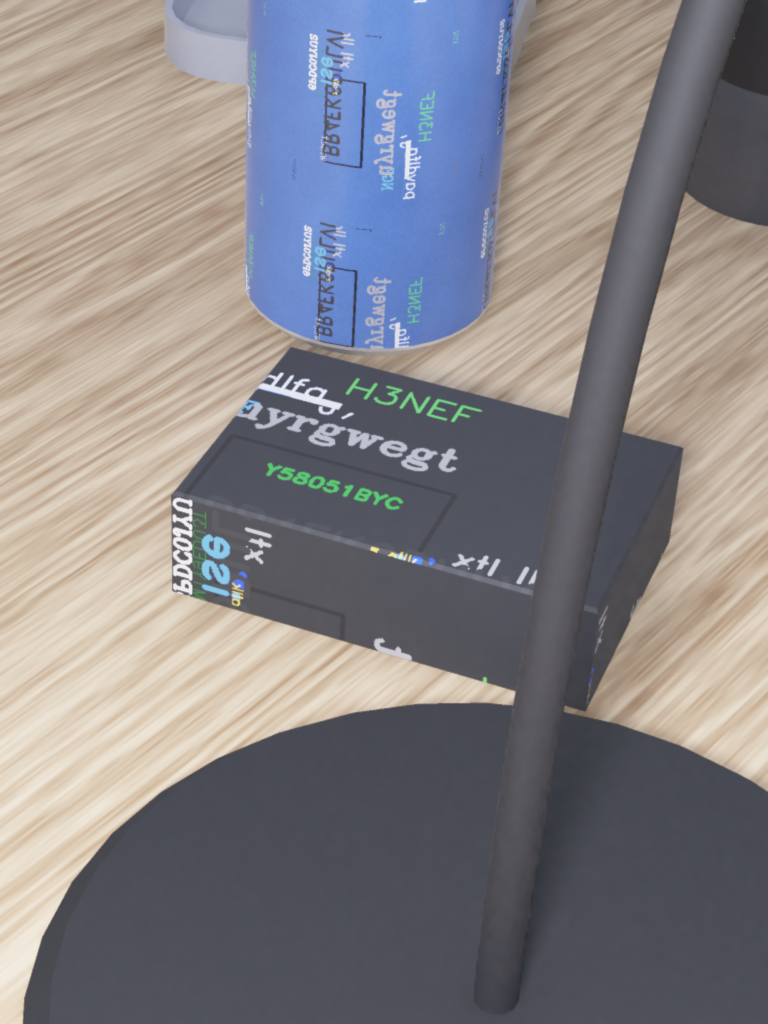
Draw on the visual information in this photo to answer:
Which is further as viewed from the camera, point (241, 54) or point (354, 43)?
point (241, 54)

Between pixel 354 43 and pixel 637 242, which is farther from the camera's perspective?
pixel 354 43

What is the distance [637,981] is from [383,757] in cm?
7.1

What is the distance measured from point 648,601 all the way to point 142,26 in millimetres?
317

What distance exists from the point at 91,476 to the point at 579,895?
18.3cm

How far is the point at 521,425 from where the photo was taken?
0.529 m

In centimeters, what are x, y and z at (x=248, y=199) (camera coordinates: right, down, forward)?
(-3.5, -8.0, 59.6)

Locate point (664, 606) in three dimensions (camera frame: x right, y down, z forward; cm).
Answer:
(6.3, 2.1, 52.4)

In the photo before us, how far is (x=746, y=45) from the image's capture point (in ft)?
2.090

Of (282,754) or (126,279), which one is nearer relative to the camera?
(282,754)

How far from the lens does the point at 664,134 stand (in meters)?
0.309

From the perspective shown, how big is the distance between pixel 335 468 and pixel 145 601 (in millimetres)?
52

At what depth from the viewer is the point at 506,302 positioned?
2.050 ft

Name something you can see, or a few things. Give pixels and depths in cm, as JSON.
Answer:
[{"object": "box", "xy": [409, 519], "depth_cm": 49.9}]

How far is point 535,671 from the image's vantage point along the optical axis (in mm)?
359

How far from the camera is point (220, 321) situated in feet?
2.004

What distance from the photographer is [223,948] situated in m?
0.412

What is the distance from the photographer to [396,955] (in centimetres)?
41.3
